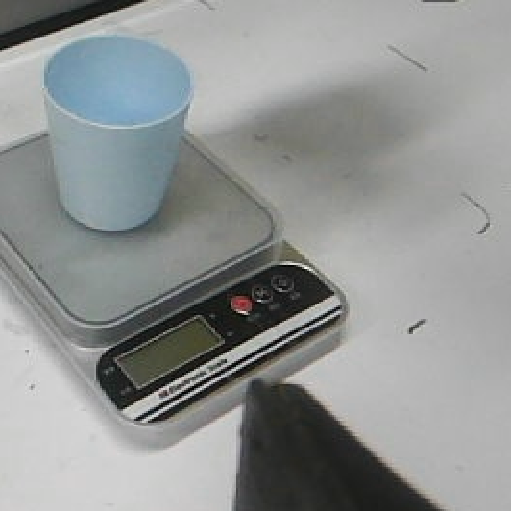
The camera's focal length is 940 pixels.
Query: Cropping away the half of the image with the cup, which half would be kept, left or right?
Result: Right
Query: Would you need to add to the cup's x-coordinate to reach the centre's x?
Result: Yes
